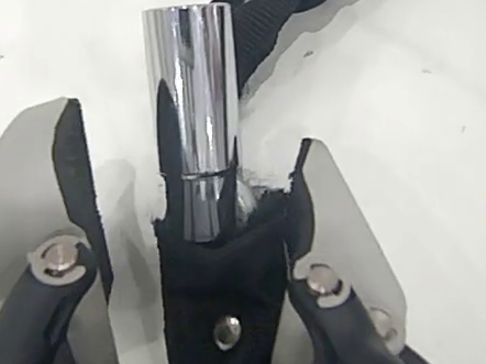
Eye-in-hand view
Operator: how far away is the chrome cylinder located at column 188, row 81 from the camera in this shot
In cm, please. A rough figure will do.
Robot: 11 centimeters.
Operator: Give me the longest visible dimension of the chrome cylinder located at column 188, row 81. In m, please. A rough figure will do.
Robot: 0.05 meters.
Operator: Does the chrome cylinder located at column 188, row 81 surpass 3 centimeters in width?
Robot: Nope.
